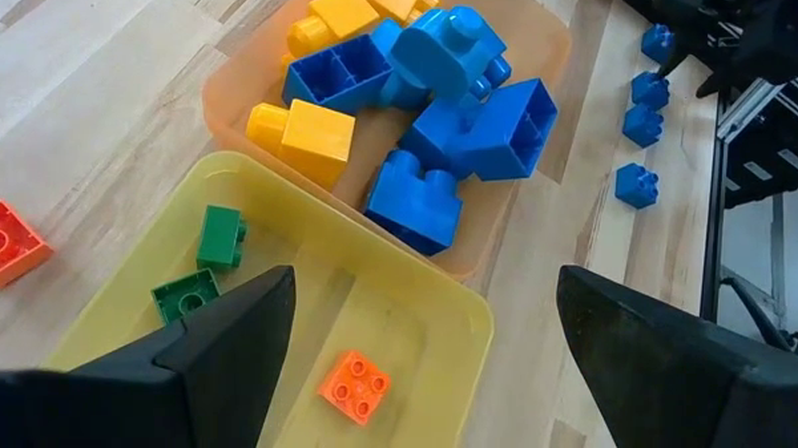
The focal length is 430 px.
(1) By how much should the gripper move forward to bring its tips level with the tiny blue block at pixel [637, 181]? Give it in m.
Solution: 0.291 m
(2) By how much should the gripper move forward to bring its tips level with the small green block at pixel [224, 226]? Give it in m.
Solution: 0.127 m
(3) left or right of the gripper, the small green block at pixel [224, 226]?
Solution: left
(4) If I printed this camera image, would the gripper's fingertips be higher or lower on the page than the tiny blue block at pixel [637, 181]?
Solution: lower
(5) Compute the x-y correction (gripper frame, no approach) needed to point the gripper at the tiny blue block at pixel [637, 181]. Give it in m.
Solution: right 0.219 m, then down 0.054 m
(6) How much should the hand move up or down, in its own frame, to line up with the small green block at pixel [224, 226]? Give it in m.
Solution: down 0.034 m
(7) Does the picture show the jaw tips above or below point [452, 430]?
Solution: above
